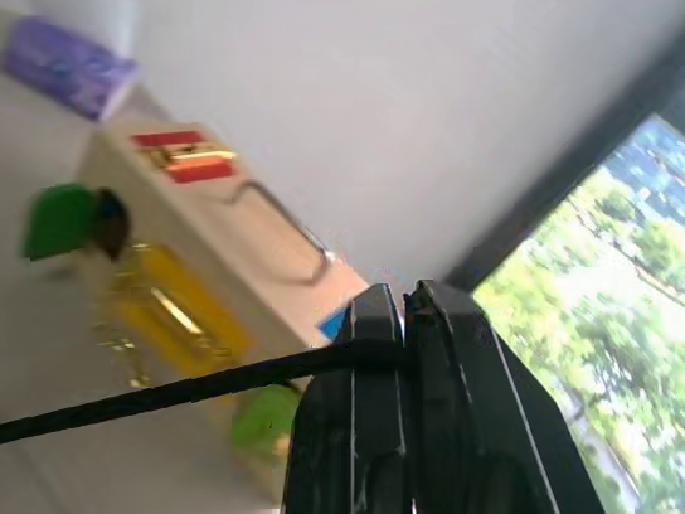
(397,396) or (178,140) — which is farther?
(178,140)

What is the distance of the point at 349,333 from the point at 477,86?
2.990 ft

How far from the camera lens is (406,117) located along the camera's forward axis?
885mm

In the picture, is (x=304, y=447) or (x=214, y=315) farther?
(x=214, y=315)

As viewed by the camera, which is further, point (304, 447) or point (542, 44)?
point (542, 44)

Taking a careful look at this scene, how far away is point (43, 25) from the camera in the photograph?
0.52 metres

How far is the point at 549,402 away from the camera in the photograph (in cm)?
6.6

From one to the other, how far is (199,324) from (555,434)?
0.31 m

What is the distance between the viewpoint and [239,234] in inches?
14.60

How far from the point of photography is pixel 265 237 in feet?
1.27

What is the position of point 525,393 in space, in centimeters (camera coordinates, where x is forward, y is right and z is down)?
(6.6, 2.4, 1.8)

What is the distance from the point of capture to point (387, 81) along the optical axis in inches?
33.10

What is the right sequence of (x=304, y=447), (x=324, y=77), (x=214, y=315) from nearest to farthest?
(x=304, y=447) → (x=214, y=315) → (x=324, y=77)

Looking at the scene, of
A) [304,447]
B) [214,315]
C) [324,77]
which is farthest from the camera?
[324,77]

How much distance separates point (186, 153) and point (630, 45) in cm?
93.7

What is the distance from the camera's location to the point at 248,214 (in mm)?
399

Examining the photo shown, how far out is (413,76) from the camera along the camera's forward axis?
849 millimetres

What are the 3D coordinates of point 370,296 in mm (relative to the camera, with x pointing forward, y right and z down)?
(89, 5, 7)

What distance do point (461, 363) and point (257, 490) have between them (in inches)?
14.00

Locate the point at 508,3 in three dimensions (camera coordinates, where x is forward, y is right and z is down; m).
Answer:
(0.826, 0.283, -0.434)

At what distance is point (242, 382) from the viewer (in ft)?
0.27

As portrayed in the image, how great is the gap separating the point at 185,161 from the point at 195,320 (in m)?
0.14
